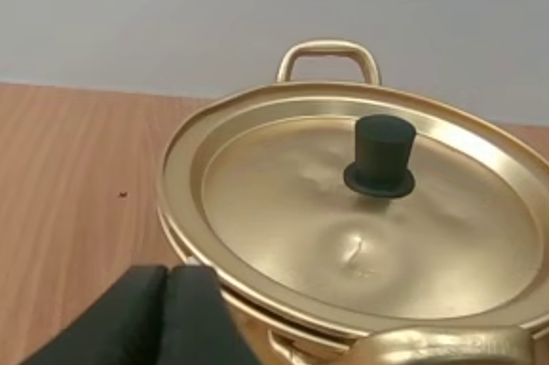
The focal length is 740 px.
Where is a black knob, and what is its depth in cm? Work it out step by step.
Position in the image: (380, 154)
Endpoints: (379, 115), (379, 196)
Size in the image = 196 - 115 = 81 px
True size: about 3.1 cm
Depth = focal length * true size / size in the image = 740 * 3.1 / 81 = 28.3 cm
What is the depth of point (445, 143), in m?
0.338
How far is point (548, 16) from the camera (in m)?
0.472
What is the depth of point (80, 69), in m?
0.488
